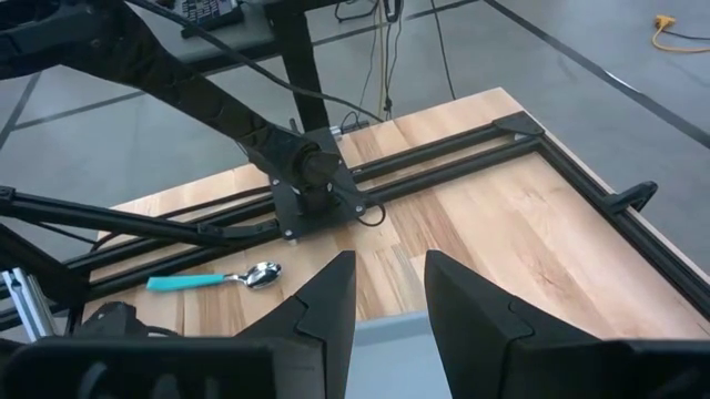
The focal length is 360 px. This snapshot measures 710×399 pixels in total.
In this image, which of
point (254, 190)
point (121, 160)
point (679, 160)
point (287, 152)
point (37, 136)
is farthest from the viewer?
point (37, 136)

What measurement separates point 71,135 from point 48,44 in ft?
9.425

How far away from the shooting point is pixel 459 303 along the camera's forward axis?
7.8 cm

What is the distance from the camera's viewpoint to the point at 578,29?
2.560 m

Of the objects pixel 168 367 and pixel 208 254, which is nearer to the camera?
pixel 168 367

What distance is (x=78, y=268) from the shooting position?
52.1 cm

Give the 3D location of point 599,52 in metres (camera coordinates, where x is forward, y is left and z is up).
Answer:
(2.329, -1.592, 0.984)

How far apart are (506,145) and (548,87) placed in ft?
6.353

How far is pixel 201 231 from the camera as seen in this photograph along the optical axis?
48.6cm

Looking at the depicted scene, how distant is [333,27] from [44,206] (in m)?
2.963

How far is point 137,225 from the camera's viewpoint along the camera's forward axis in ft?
1.449

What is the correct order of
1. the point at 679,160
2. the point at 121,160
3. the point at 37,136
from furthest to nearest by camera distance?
1. the point at 37,136
2. the point at 121,160
3. the point at 679,160

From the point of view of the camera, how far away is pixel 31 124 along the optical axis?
2.592m

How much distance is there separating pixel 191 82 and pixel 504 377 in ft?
1.043

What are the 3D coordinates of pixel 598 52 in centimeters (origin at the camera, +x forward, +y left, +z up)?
(233.1, -158.6, 98.5)

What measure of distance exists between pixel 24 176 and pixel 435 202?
8.924ft

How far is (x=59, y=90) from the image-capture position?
9.521ft

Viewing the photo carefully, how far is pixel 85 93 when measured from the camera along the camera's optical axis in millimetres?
2806

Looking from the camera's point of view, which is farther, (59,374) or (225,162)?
(225,162)

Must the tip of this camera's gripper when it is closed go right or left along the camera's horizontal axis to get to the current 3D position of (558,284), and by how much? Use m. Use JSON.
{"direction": "right", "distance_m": 0.241}

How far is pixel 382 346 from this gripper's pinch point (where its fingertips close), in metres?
0.340

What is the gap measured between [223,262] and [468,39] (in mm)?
2718

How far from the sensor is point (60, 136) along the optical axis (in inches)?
96.22

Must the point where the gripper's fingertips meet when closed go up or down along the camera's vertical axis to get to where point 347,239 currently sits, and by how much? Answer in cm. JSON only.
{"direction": "down", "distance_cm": 3.5}

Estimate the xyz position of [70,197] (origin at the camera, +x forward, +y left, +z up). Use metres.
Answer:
(2.010, 1.609, 0.030)

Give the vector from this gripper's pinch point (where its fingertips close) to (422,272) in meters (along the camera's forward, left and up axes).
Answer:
(0.368, -0.077, -0.073)
